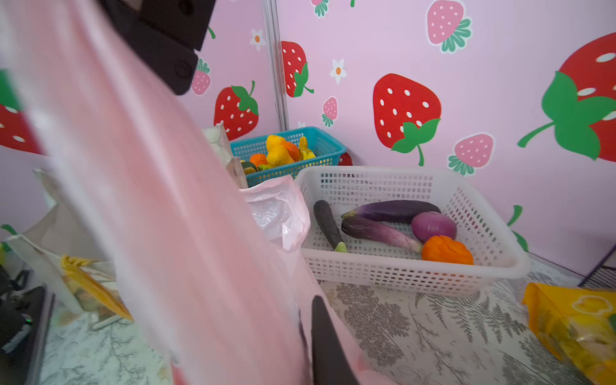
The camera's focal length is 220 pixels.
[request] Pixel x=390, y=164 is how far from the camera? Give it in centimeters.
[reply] About 60 cm
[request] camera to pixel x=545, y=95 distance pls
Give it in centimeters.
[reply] About 34 cm
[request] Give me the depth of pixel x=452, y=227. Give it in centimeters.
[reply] About 39 cm
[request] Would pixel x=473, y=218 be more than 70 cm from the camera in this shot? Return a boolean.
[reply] False
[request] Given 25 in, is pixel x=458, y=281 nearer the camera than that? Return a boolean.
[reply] True
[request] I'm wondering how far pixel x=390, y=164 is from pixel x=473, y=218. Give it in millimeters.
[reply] About 260 mm
